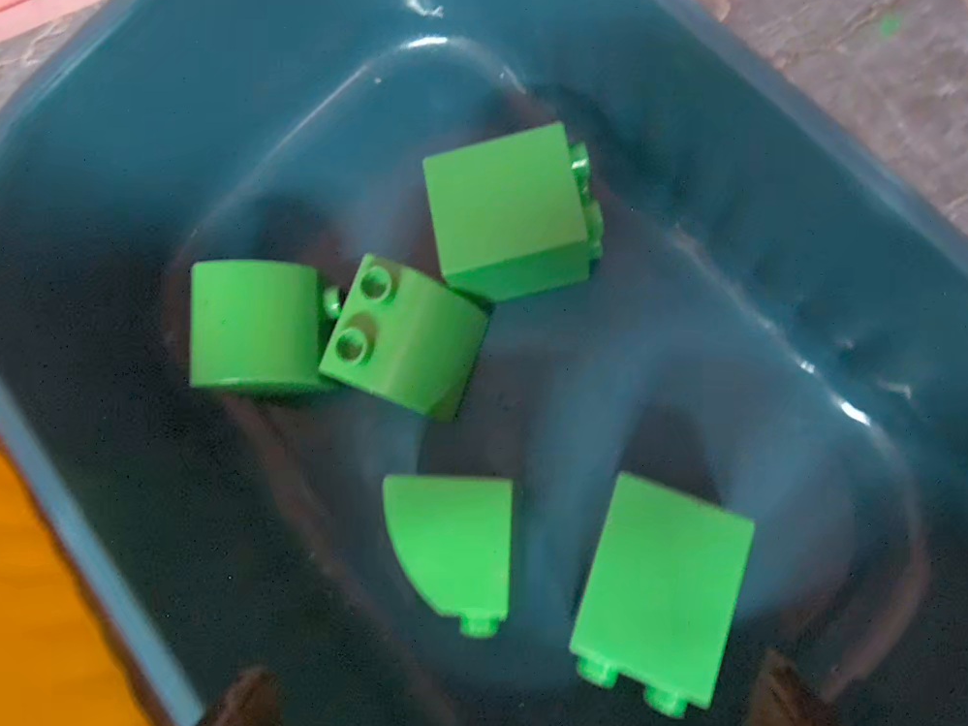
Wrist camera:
Q1. Which way does the green studded plastic brick at [655, 614] slide in the picture if it's pulled toward the green lego at [410, 327], right or left?
A1. left

Q2. If this image were rotated a full 360 degrees, on which side of the green lego at [410, 327] would the green studded plastic brick at [655, 614] be, left or right?
A2. right

